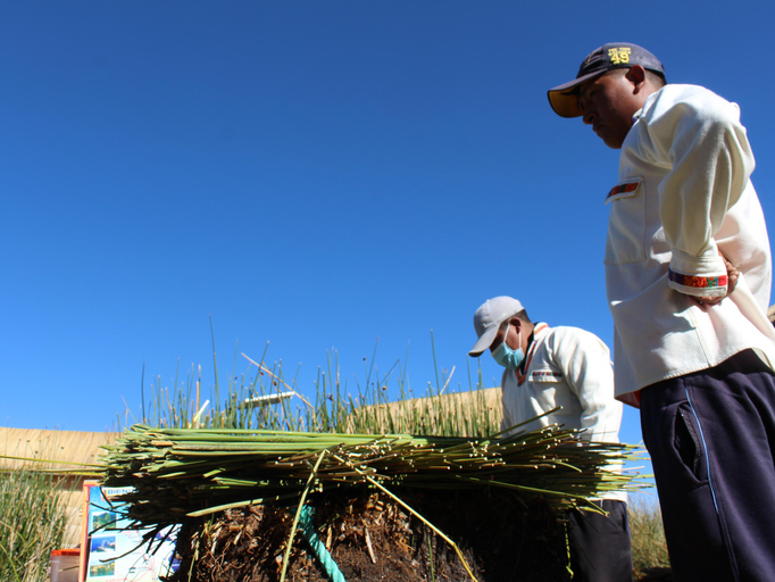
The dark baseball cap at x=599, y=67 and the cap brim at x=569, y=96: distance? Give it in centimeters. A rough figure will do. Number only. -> 12
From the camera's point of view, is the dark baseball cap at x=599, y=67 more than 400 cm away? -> No.
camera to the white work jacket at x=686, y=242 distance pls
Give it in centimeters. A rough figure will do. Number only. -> 126
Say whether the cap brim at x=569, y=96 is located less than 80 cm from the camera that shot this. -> No.
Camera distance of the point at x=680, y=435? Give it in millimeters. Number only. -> 1255
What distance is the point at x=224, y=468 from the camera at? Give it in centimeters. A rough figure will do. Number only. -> 140
